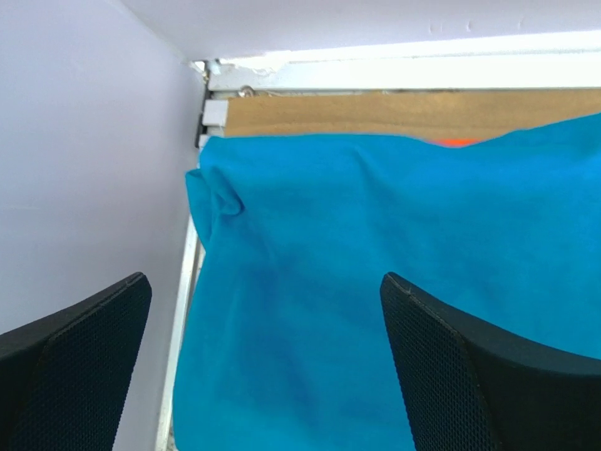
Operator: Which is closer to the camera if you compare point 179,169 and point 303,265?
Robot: Point 303,265.
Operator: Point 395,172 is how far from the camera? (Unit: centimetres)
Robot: 24.0 centimeters.
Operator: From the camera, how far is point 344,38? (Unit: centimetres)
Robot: 28.2 centimeters.
